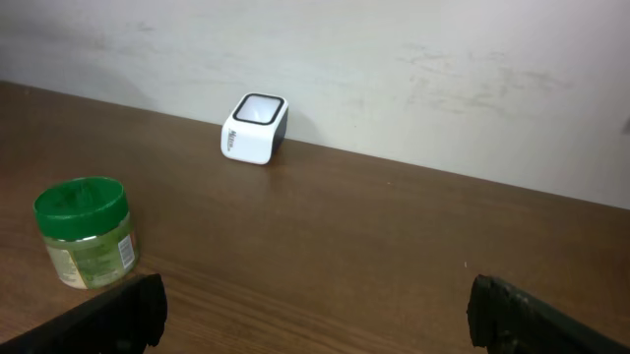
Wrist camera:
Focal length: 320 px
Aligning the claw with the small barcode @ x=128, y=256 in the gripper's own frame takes 17.7 cm left and 12.5 cm down.
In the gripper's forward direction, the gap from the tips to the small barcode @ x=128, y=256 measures 17.1 cm.
